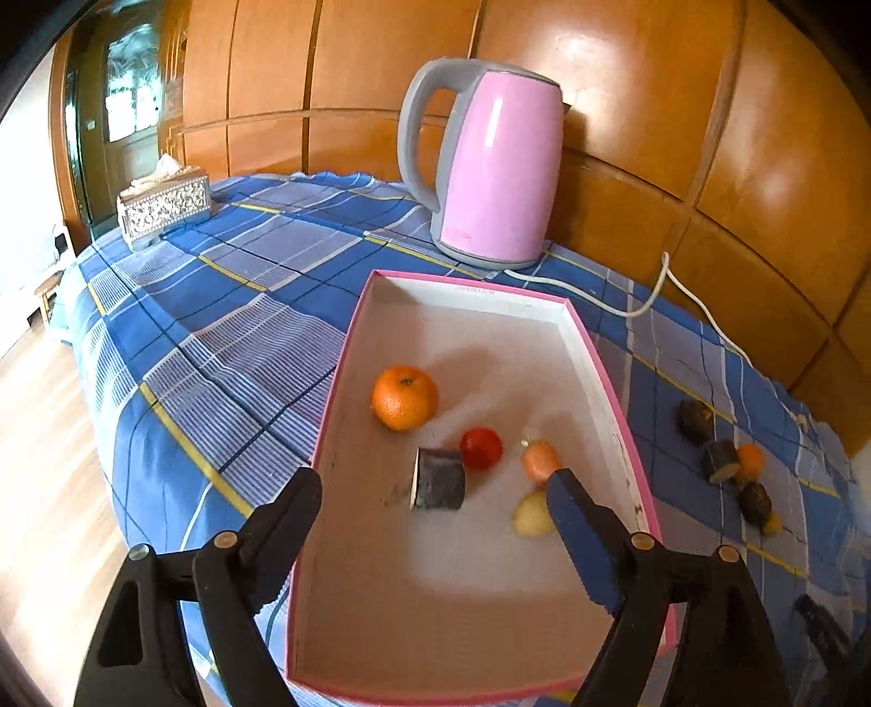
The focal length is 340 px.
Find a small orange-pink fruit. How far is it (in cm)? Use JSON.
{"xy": [539, 461], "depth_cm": 18.3}
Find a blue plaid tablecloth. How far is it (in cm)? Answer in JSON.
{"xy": [218, 304], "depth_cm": 27.8}
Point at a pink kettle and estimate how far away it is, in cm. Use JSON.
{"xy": [497, 163], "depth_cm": 29.0}
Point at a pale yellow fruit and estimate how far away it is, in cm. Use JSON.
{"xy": [534, 513], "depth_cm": 15.7}
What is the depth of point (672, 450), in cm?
23.1
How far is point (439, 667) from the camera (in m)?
0.114
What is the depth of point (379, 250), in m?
0.378
